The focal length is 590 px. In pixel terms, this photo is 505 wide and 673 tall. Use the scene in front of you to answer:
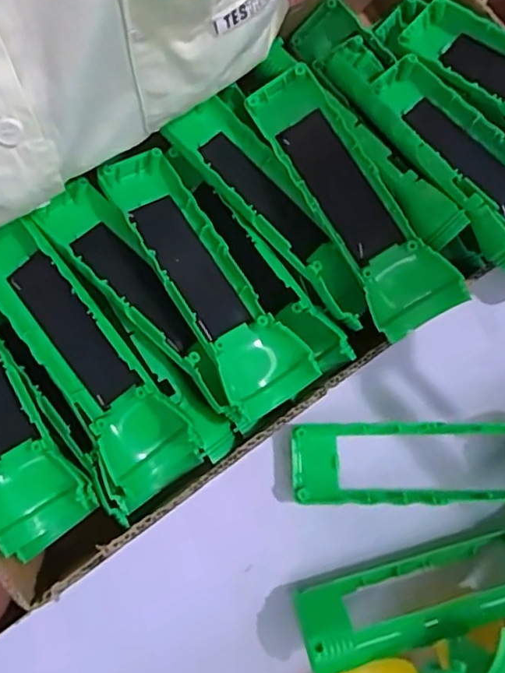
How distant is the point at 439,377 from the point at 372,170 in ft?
0.425

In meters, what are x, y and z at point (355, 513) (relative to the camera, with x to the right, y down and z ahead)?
(0.057, 0.097, 0.347)

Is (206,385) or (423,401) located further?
(423,401)

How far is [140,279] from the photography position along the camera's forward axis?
34.9 centimetres

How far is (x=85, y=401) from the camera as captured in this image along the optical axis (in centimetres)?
32.6

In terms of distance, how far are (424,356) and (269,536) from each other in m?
0.138

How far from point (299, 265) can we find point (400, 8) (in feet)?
0.658

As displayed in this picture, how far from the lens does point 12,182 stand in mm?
239

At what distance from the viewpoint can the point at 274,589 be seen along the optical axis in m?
0.334

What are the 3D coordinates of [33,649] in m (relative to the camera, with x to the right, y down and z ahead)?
(-0.115, 0.161, 0.327)

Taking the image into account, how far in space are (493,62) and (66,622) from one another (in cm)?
41.1

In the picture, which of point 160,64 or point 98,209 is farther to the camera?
point 98,209

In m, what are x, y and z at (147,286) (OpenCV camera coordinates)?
(-0.062, -0.031, 0.346)

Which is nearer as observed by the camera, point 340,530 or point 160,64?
point 160,64

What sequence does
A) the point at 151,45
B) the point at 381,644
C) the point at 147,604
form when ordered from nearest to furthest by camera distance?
the point at 151,45
the point at 381,644
the point at 147,604

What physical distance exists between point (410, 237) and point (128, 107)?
0.167m

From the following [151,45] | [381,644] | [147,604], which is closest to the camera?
[151,45]

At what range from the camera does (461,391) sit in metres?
0.360

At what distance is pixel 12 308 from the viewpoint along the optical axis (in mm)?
321

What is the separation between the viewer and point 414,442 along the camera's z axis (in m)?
0.357

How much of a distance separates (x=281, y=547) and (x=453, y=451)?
0.113 metres

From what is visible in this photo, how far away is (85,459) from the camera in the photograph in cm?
33.1

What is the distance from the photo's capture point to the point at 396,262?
1.092 feet
